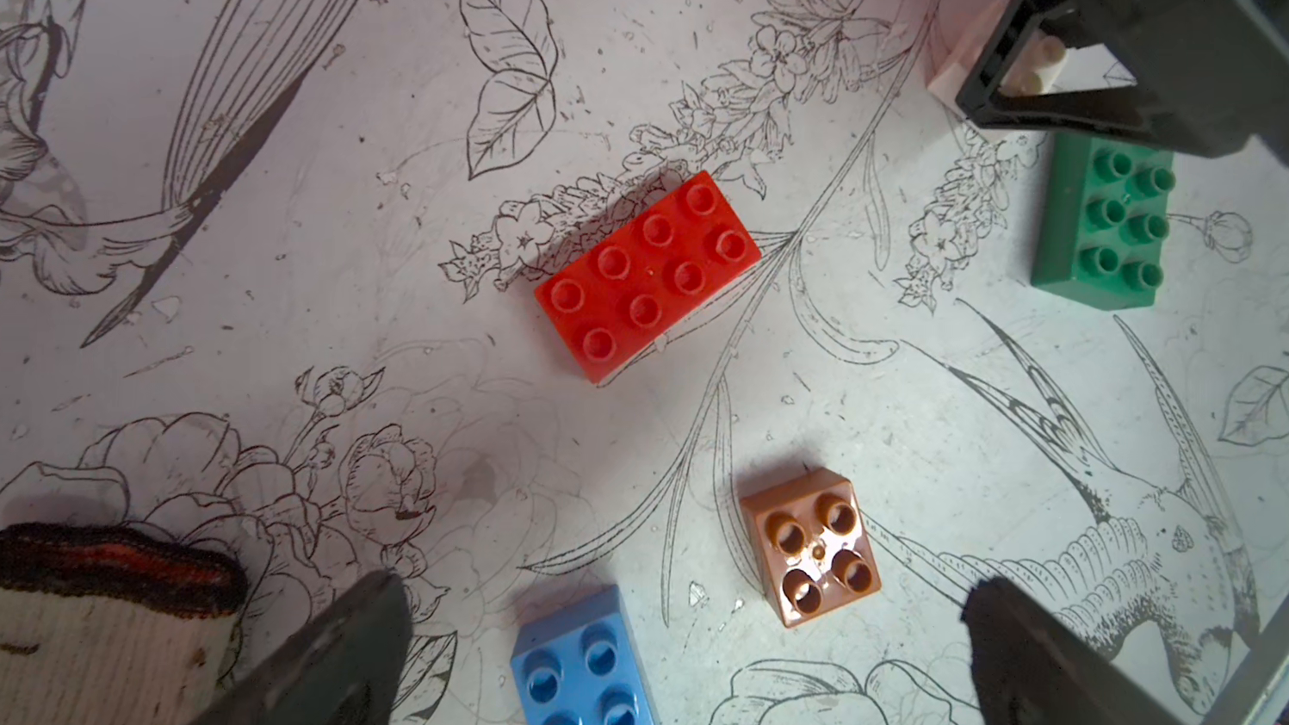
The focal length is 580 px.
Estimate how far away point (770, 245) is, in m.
0.201
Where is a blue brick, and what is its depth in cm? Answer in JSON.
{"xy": [590, 704], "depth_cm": 15.7}
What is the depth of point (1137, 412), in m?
0.211
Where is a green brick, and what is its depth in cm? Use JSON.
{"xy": [1104, 225], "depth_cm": 19.4}
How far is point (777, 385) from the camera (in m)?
0.195
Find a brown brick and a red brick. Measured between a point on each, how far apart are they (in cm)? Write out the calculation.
Brown brick: pixel (811, 544), depth ~ 16.9 cm
Red brick: pixel (648, 275), depth ~ 17.3 cm
Difference across the image ~ 8.8 cm
Depth difference = 17.3 - 16.9 = 0.4 cm
Straight-line distance = sqrt(difference across the image**2 + depth difference**2) = sqrt(8.8**2 + 0.4**2) = 8.8 cm
